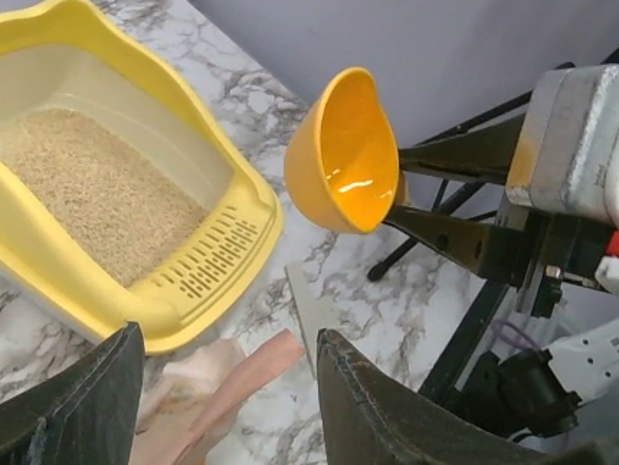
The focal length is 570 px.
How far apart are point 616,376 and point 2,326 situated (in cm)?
57.8

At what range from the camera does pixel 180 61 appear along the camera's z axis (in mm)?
845

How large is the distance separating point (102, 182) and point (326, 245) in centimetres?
29.8

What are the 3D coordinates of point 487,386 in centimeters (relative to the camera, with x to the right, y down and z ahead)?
(20.8, 18.2, 67.6)

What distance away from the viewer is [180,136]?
66.2cm

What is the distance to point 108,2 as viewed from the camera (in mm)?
852

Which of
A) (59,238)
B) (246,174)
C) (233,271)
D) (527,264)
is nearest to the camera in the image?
(527,264)

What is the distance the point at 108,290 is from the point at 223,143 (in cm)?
22.6

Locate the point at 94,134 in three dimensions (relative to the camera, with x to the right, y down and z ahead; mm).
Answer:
(-263, -120, 673)

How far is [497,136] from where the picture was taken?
24.6 centimetres

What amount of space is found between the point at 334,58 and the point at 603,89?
795 millimetres

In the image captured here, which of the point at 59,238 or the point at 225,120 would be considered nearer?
the point at 59,238

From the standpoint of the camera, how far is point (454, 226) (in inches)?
10.07

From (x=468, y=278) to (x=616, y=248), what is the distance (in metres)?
0.710

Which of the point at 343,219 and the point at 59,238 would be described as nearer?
the point at 343,219

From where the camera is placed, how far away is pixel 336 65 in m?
0.922

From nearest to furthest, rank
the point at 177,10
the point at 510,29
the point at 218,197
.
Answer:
1. the point at 218,197
2. the point at 510,29
3. the point at 177,10

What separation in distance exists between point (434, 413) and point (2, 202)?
0.436 metres

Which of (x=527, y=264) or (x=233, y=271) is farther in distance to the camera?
(x=233, y=271)

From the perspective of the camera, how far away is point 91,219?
1.912ft

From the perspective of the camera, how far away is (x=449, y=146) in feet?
0.893

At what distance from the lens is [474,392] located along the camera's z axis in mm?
690

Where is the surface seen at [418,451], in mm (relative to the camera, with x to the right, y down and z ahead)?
(14, 28, 71)
